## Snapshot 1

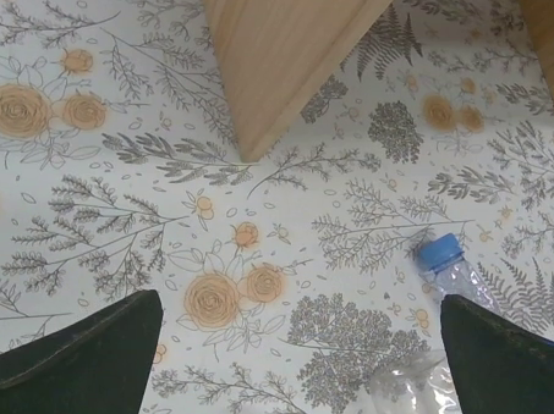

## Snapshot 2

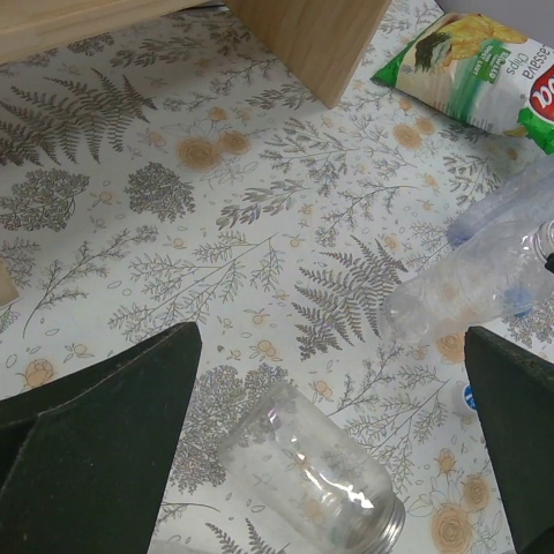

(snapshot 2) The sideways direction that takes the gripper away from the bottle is left.
